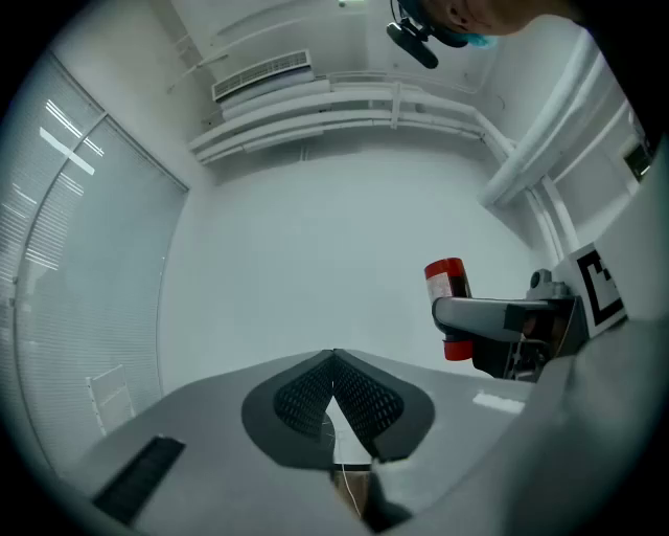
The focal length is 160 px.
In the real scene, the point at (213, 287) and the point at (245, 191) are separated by 1022 millimetres, point to point.
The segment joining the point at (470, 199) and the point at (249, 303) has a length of 1929 millimetres.
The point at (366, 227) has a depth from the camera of 1073 millimetres.
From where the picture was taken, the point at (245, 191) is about 1432 millimetres away.
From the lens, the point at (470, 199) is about 1001 millimetres away.
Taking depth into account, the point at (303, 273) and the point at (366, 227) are 540 millimetres apart.
